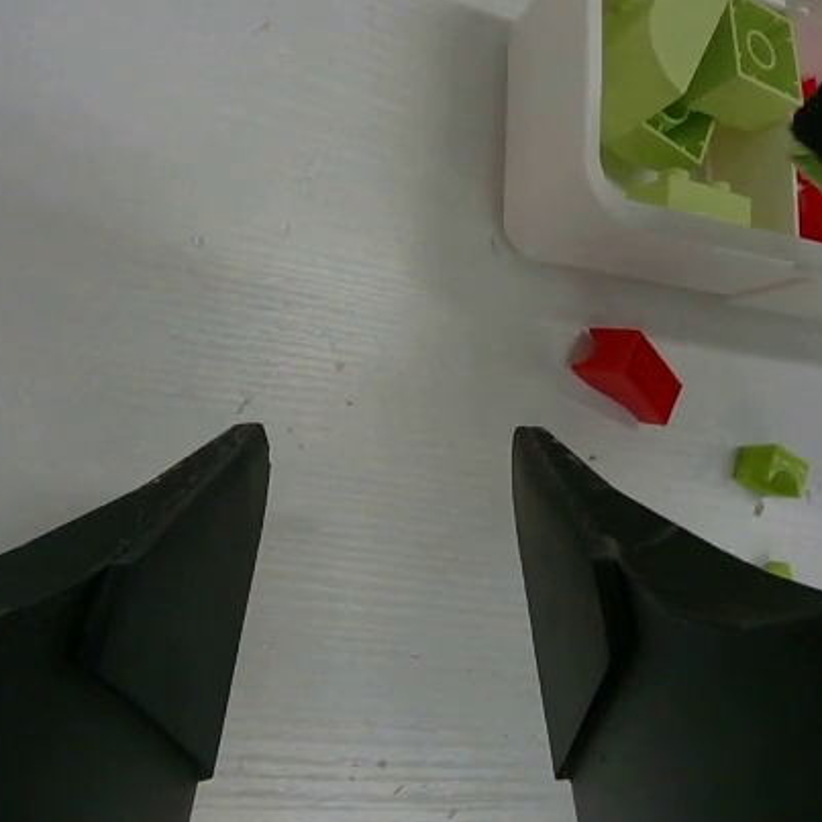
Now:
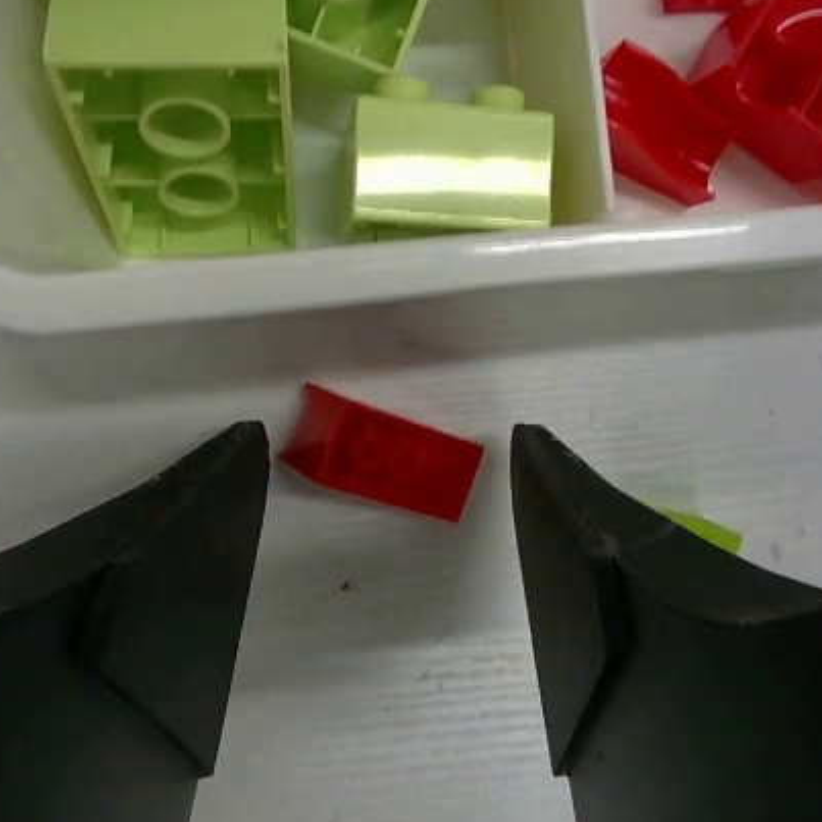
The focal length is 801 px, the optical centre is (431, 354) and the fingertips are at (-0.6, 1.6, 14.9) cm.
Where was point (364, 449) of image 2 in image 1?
[639, 366]
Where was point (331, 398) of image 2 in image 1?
[625, 332]
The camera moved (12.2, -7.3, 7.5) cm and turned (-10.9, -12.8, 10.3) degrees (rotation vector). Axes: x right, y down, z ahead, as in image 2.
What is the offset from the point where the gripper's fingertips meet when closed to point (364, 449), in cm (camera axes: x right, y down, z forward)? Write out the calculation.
Same point in image 1: (639, 366)
Lens distortion: small
With the camera's turn undone = (639, 366) rotated by (10.9, 12.8, -10.3) degrees = (836, 147)
Parallax in x = 836 - 364 = 472 px
Pixels from centre = 836 - 431 = 405 px
Depth = (focal length * move right - pixels from centre * move ahead) / parallax = (801 * 12.2 - 405 * 7.5) / 472 = (9772.2 - 3037.5) / 472 = 6734.7 / 472 = 14.3 cm
Right of the camera = (x - centre x) * depth / focal length = (364 - 431) * 14.3 / 801 = -1.2 cm
Down from the camera = (y - centre y) * depth / focal length = (449 - 354) * 14.3 / 801 = 1.7 cm
From the fingertips = (right, down, depth) - fingertips = (-1.2, 1.7, 14.3) - (-0.6, 1.6, 14.9) = (-0.6, 0.1, -0.6) cm
Between the fingers? yes
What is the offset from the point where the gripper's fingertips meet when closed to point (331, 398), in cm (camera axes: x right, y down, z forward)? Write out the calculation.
Same point in image 1: (625, 332)
Lens distortion: small
With the camera's turn undone = (625, 332) rotated by (10.9, 12.8, -10.3) degrees = (815, 112)
Parallax in x = 815 - 331 = 484 px
Pixels from centre = 815 - 431 = 384 px
Depth = (focal length * move right - pixels from centre * move ahead) / parallax = (801 * 12.2 - 384 * 7.5) / 484 = (9772.2 - 2880) / 484 = 6892.2 / 484 = 14.2 cm
Right of the camera = (x - centre x) * depth / focal length = (331 - 431) * 14.2 / 801 = -1.8 cm
Down from the camera = (y - centre y) * depth / focal length = (398 - 354) * 14.2 / 801 = 0.8 cm
From the fingertips = (right, down, depth) - fingertips = (-1.8, 0.8, 14.2) - (-0.6, 1.6, 14.9) = (-1.2, -0.8, -0.7) cm
Between the fingers? maybe
